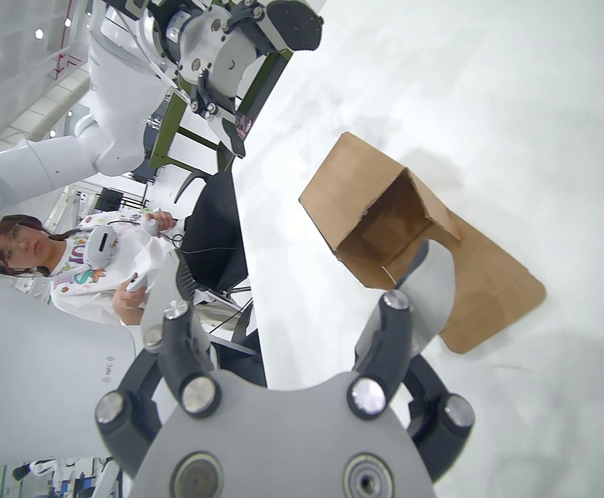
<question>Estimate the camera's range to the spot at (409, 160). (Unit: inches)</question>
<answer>9.5 inches</answer>
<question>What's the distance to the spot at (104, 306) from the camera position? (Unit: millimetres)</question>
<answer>723 millimetres</answer>
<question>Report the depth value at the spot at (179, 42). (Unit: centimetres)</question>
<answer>21.1 centimetres</answer>
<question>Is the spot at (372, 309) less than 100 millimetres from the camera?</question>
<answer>nope</answer>
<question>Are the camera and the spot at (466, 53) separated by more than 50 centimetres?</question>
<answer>nope</answer>
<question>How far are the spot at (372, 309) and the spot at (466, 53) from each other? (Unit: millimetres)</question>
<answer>281 millimetres</answer>
